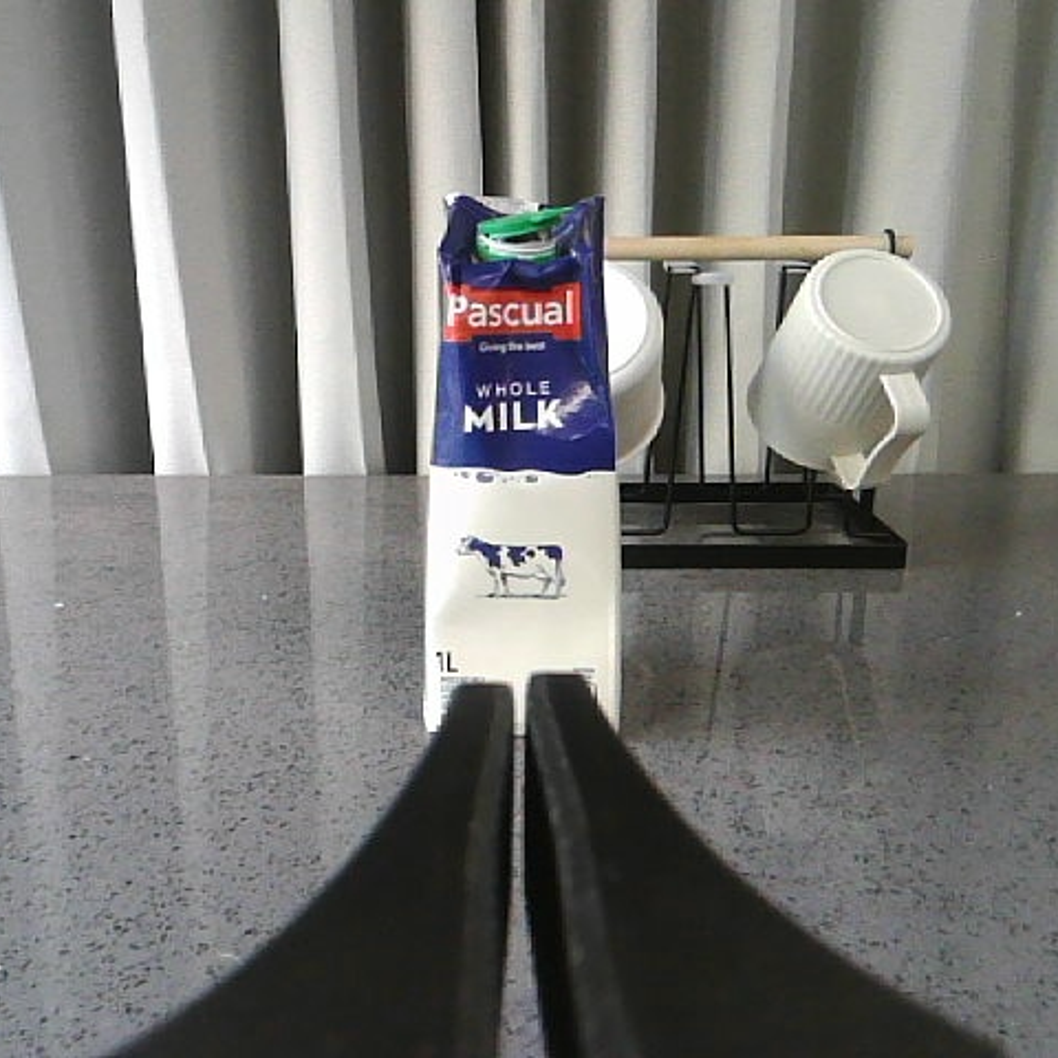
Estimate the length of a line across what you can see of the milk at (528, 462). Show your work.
Real size ≈ 6.5 cm
Edges: (430, 462), (616, 462)
Size in pixels = 616 − 430 = 186 px
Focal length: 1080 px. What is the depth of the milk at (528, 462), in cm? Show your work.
Depth = focal length × real size ÷ size in pixels = 1080 × 6.5 ÷ 186 = 37.7 cm
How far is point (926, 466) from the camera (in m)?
0.79
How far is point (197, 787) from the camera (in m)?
0.39
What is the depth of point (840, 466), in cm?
58.6
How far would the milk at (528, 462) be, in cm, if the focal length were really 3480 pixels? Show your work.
Depth = focal length × real size ÷ size in pixels = 3480 × 6.5 ÷ 186 = 121.6 cm
